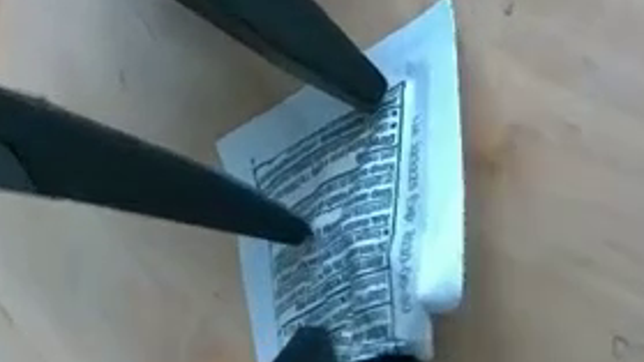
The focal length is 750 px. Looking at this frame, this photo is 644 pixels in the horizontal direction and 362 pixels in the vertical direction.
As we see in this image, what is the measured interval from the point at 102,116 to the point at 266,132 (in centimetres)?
4.5

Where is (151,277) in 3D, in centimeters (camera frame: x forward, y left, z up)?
(14.3, 3.3, -1.9)

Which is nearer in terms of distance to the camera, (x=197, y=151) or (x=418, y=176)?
(x=418, y=176)

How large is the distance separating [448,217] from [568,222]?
1.5 cm

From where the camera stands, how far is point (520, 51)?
0.096 metres

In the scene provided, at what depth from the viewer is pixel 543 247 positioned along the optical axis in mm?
95

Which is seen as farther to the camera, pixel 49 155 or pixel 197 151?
pixel 197 151

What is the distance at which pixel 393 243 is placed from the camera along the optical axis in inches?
4.06

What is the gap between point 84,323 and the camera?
15.8 centimetres

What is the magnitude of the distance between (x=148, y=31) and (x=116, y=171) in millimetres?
44

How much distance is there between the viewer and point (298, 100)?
0.119 meters

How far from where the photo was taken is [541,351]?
0.095m

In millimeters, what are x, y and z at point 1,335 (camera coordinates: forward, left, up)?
(181, 80, -38)

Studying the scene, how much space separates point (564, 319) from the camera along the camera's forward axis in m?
0.093

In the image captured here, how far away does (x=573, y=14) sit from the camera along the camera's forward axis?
0.092 m

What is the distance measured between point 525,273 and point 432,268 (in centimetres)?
1.2

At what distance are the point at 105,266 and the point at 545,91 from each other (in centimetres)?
9.7

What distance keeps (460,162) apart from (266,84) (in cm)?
3.8

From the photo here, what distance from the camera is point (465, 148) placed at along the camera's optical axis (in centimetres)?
10.1

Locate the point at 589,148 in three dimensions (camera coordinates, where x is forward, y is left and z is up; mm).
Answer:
(91, -31, 4)

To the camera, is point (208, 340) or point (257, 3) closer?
point (257, 3)
